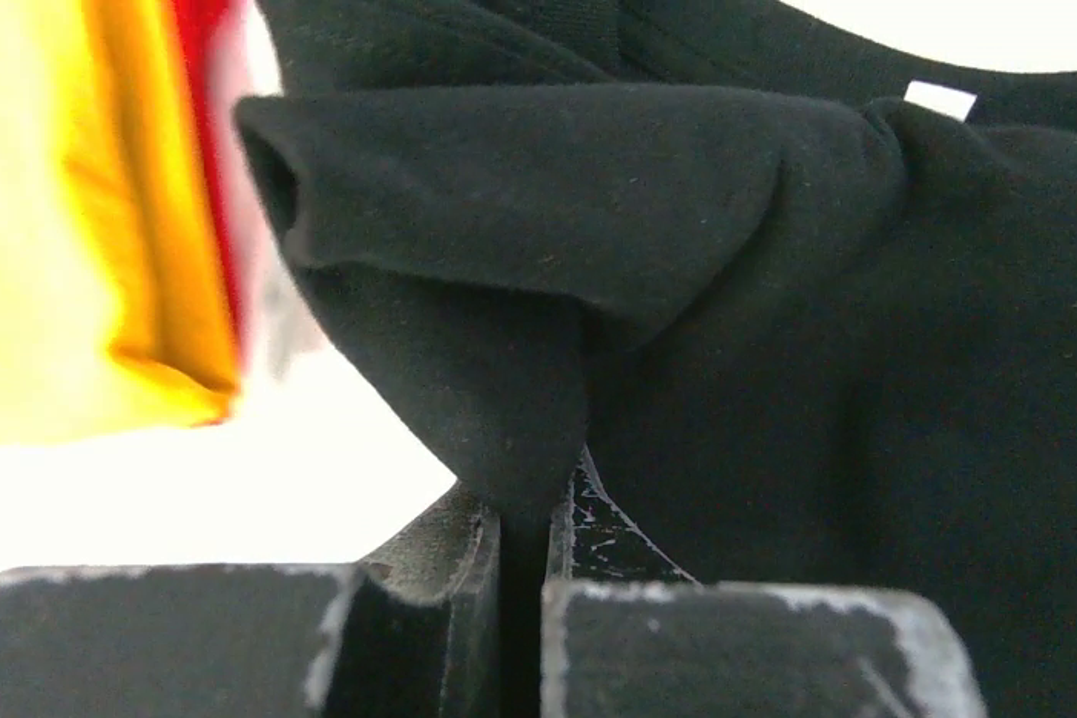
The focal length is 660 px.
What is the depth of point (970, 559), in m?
0.17
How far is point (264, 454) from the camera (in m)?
0.26
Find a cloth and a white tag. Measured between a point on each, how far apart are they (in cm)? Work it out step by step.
Cloth: at (850, 306), depth ≈ 16.5 cm
White tag: at (936, 98), depth ≈ 15.8 cm
Offset across the image ≈ 5.2 cm
Depth offset = 16.5 - 15.8 = 0.7 cm
Total distance = √(offset across the image² + depth offset²) = √(5.2² + 0.7²) = 5.2 cm
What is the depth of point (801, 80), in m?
0.17
